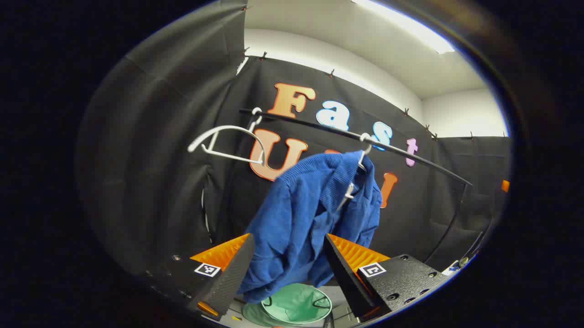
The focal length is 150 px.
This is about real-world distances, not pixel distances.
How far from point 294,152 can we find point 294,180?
1.944 ft

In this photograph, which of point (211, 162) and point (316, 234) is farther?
point (211, 162)

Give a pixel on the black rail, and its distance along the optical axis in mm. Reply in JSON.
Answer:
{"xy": [411, 156], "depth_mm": 305}

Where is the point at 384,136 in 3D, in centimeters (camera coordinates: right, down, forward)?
(68.0, -24.6, 90.8)

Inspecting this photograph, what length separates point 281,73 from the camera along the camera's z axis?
82.9cm

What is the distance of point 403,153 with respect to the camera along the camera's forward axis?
1.029ft

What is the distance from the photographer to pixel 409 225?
3.272 feet

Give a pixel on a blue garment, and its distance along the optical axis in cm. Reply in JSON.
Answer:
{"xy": [305, 223], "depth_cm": 22.9}

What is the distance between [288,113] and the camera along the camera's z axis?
0.826m

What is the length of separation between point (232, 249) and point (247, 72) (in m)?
1.120

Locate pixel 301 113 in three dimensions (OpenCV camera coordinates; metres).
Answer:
(0.057, -0.360, 0.837)

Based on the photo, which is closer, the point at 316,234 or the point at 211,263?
the point at 211,263

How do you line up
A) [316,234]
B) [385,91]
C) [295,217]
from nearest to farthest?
1. [295,217]
2. [316,234]
3. [385,91]

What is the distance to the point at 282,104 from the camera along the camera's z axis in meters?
0.823

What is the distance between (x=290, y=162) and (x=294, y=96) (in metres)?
0.484

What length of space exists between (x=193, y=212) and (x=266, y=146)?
65.1 centimetres

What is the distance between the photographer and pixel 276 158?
816 mm

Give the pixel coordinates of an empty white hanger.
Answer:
[228,141]

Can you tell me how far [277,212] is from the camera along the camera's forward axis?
218 millimetres

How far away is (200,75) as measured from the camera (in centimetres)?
44.1

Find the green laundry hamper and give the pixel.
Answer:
(296, 305)
